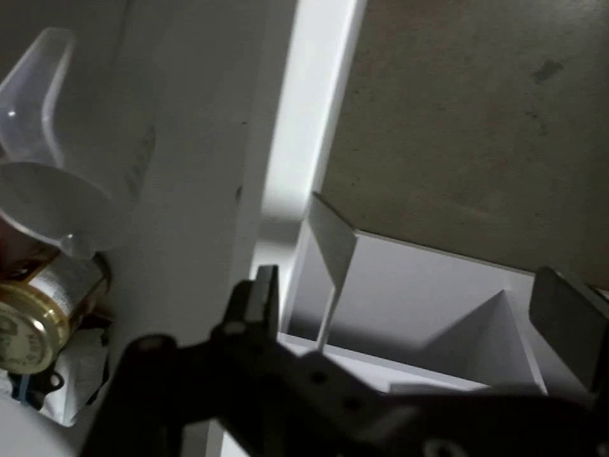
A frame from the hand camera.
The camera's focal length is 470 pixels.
Q: depth check: the spot at pixel (422, 200) beyond the spot at pixel (250, 320)? Return a boolean.
A: True
Q: Which one's further back, the spot at pixel (275, 276) or the spot at pixel (517, 44)?
A: spot at pixel (517, 44)
Q: Could you tell me how far apart the spot at pixel (275, 276) and the spot at pixel (408, 39) really are in cm? Digits only.
A: 98.6
Q: Depth check: which is nearer the camera, the spot at pixel (497, 94) or the spot at pixel (324, 377)?
A: spot at pixel (324, 377)
Q: How far back from the lens is the spot at pixel (408, 39) in cm? Digits only.
A: 100.3
Q: how far is it the spot at pixel (324, 377) to the spot at pixel (497, 94)
I need it in cm. Digits only.
A: 107.9
